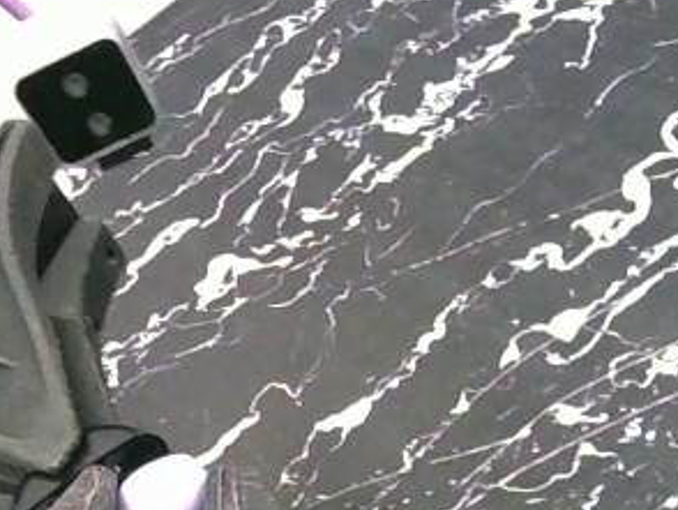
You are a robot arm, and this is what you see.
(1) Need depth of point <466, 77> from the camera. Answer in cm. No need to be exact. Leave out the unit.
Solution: 57
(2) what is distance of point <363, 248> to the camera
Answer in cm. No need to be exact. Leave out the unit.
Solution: 50
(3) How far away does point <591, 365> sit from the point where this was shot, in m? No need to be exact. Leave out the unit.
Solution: 0.42
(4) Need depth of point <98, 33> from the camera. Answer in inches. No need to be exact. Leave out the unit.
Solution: 12
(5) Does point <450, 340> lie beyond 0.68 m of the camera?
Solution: no
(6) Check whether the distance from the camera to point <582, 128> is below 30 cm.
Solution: no
